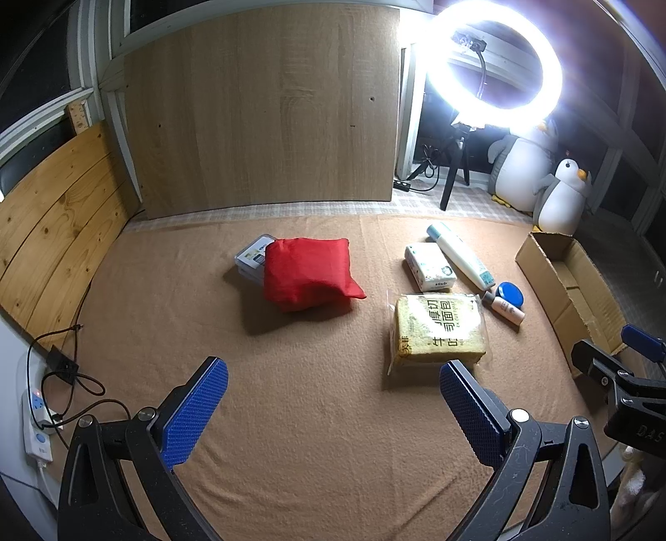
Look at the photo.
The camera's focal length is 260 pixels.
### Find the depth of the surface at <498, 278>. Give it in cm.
Somewhere near 35.9 cm.

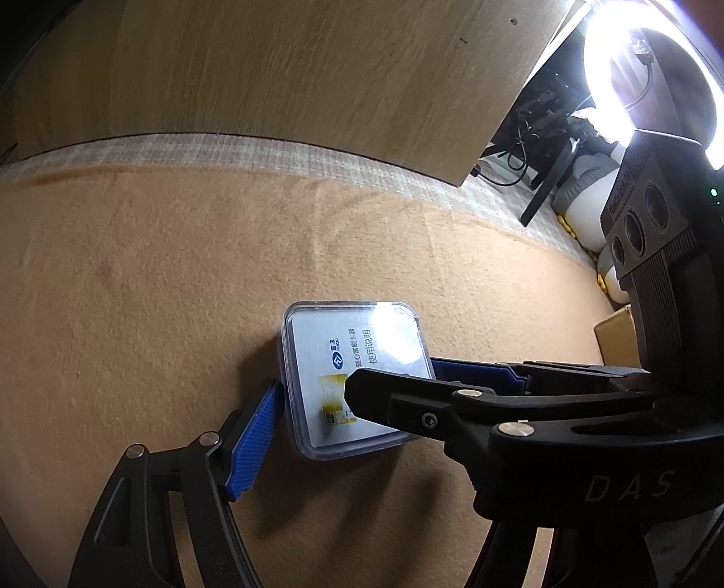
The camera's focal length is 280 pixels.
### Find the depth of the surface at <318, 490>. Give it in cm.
Somewhere near 10.9 cm.

